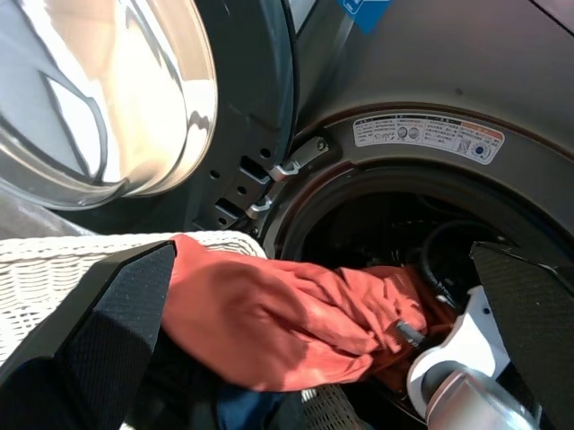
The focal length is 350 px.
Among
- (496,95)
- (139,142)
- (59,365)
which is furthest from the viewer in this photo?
(139,142)

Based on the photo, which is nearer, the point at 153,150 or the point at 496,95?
the point at 496,95

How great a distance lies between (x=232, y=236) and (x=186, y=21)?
215mm

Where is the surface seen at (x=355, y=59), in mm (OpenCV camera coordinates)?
(58, -128, 283)

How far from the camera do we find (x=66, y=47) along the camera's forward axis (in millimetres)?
269

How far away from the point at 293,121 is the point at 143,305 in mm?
246

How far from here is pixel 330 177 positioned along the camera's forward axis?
13.26 inches

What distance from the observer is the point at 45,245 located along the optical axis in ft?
0.867

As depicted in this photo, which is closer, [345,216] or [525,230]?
[525,230]

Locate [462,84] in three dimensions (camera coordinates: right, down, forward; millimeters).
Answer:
(120, -90, 235)

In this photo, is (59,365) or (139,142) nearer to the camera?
(59,365)

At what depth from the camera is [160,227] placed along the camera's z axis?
0.410m

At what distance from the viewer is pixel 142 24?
9.95 inches

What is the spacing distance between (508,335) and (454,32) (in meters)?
0.214

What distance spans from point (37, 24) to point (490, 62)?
1.057ft

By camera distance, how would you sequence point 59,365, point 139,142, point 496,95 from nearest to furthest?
point 59,365 → point 496,95 → point 139,142

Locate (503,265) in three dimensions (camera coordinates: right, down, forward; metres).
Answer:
(0.059, 0.013, 0.095)

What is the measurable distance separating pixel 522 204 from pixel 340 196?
15.0 centimetres

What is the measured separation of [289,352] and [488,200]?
0.187 m

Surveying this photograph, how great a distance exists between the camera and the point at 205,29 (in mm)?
257

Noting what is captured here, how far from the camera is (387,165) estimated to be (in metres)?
0.292

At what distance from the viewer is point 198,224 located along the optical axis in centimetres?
39.3

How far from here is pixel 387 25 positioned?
0.259 m
